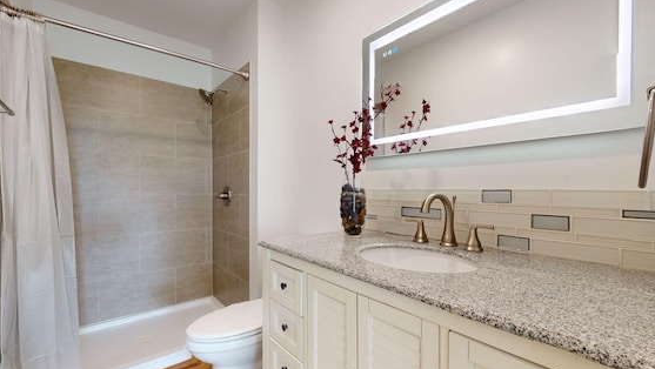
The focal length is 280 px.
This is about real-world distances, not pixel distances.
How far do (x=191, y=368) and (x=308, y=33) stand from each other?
7.30 ft

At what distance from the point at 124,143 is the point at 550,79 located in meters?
2.77

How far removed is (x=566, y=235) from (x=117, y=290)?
2892 mm

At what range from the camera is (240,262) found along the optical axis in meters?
2.18

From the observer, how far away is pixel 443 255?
0.95 metres

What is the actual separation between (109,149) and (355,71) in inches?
80.8

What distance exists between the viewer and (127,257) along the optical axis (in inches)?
92.0

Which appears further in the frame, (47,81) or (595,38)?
(47,81)

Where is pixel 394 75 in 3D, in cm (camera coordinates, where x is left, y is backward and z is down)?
(-32, -131, -51)

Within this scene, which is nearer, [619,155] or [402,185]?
[619,155]

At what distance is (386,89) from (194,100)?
6.65ft

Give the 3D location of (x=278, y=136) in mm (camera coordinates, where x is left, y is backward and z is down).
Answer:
(348, -2021, -340)

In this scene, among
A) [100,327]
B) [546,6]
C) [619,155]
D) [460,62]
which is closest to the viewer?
[619,155]

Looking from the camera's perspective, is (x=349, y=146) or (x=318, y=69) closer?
(x=349, y=146)

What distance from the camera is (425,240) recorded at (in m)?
1.07

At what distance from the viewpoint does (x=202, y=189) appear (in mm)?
2688

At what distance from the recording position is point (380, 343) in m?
0.66

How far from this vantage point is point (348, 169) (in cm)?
149

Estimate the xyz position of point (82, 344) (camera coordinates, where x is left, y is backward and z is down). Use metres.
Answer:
(1.70, -1.99, 1.12)

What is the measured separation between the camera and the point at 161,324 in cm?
226

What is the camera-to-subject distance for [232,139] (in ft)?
7.64

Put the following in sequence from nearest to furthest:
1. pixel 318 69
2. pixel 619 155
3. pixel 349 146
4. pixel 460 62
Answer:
1. pixel 619 155
2. pixel 460 62
3. pixel 349 146
4. pixel 318 69

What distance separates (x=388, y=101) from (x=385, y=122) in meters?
0.10
